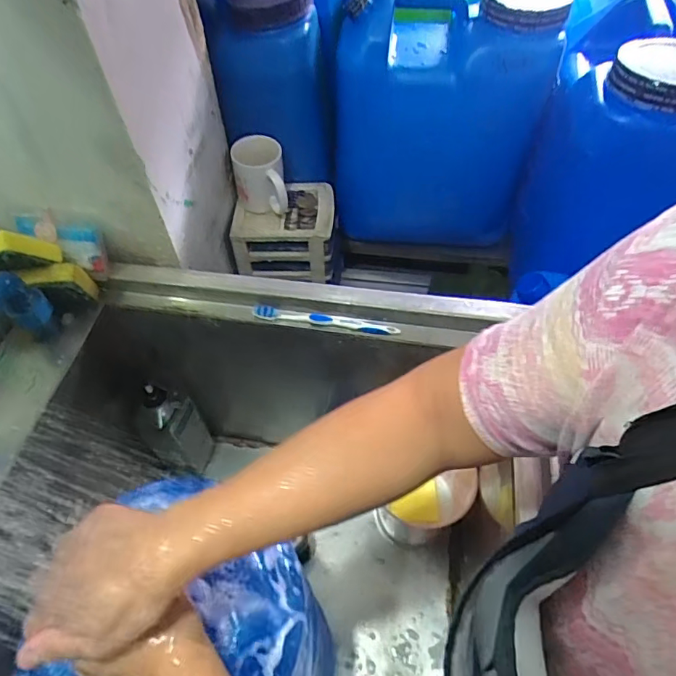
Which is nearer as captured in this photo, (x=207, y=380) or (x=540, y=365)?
(x=540, y=365)

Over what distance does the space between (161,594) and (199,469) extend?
573 mm

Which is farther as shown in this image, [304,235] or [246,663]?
[304,235]

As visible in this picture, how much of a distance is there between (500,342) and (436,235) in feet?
2.25

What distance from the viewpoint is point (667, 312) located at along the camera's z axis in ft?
0.77

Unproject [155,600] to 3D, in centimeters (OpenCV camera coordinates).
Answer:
(-11.7, 16.9, 33.0)

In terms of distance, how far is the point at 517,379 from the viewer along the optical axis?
0.31 metres

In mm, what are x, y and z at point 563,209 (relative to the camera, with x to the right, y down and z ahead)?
(394, -225, 894)

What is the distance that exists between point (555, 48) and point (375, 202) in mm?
366

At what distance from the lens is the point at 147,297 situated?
0.65m

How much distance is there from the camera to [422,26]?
2.500 ft

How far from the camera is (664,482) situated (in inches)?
9.08

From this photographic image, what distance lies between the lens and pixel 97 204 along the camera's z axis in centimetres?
60.4

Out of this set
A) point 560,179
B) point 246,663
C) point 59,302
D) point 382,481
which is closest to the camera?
point 382,481

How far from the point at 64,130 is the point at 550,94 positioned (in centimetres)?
67.2

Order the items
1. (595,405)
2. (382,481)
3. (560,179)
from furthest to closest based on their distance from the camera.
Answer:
(560,179) > (382,481) > (595,405)

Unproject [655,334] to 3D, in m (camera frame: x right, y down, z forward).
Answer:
(0.149, -0.002, 0.242)

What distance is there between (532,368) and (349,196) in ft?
2.31

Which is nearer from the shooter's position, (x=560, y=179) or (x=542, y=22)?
(x=542, y=22)

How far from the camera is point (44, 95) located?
493mm

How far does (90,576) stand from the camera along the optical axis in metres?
0.33

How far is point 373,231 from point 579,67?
42.0 centimetres

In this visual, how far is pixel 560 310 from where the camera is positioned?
29.3 cm
